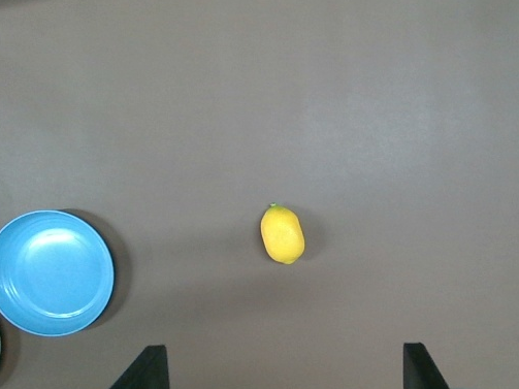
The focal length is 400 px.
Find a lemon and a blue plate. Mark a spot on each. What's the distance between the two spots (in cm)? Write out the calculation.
Lemon: pixel (282, 234), depth ≈ 57.3 cm
Blue plate: pixel (50, 272), depth ≈ 62.2 cm
Gap across the image ≈ 37.5 cm
Depth gap = 62.2 − 57.3 = 4.9 cm
Total distance = √(gap across the image² + depth gap²) = √(37.5² + 4.9²) = 37.8 cm
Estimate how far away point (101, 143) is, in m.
0.62
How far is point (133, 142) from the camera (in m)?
0.62
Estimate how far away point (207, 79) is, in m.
0.61
